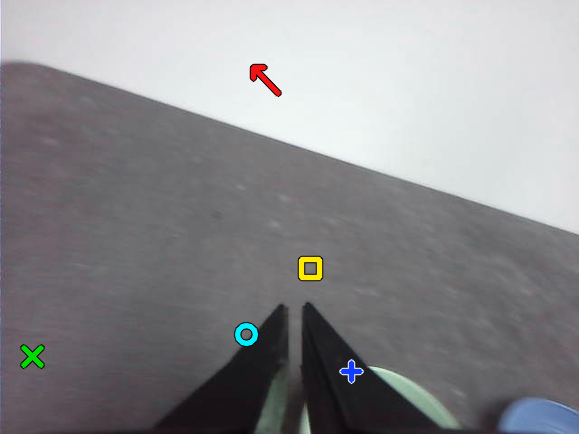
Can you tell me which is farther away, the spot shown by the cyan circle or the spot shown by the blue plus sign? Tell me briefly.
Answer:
Looks like the spot shown by the cyan circle.
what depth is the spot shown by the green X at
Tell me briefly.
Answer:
It's roughly 29.2 centimeters from the lens.
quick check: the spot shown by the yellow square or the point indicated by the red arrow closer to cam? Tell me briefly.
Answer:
the spot shown by the yellow square
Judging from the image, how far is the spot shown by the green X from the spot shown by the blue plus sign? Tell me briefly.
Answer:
Close to 29.6 centimeters.
